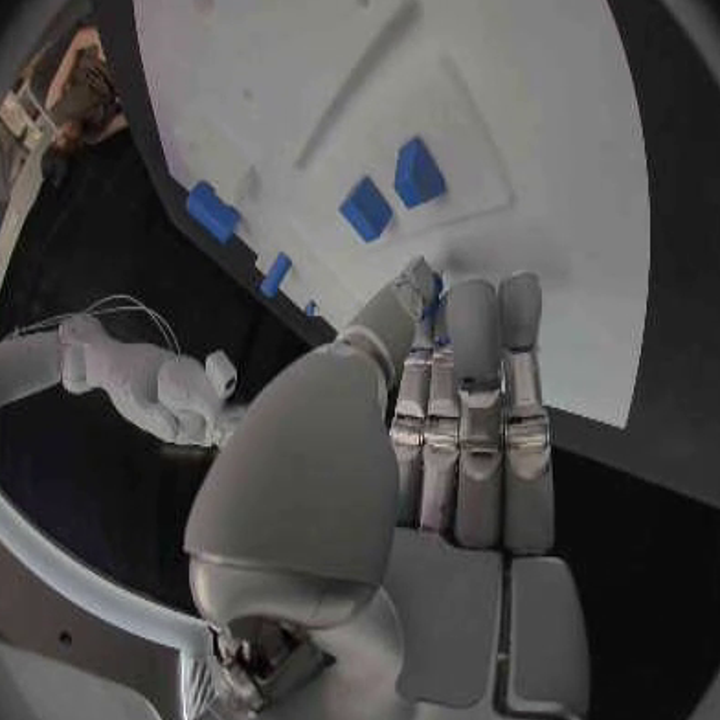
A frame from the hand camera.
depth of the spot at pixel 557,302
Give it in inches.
4.0 inches.
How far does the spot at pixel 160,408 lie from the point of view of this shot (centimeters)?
30.2 centimeters.
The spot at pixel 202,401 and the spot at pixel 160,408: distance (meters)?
0.070 meters.
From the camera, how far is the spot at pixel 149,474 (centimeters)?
94.7 centimeters.
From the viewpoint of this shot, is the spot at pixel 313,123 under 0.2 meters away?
Yep.
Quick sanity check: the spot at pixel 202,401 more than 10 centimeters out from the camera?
Yep.
